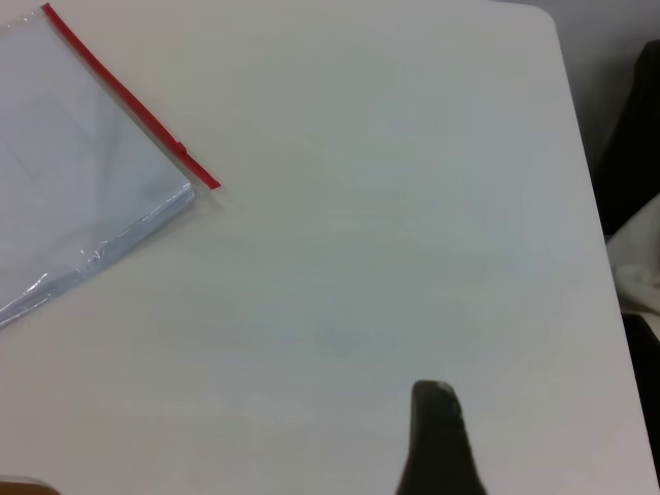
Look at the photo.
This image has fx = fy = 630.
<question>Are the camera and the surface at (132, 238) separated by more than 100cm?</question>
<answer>no</answer>
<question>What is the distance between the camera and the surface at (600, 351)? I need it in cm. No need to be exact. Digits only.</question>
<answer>52</answer>
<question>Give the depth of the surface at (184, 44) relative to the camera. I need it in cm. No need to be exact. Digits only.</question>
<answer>64</answer>
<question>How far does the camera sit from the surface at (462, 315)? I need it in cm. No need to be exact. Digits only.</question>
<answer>52</answer>
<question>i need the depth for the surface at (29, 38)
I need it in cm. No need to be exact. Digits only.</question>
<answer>62</answer>
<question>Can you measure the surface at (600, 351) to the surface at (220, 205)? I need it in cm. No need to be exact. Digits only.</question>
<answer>34</answer>
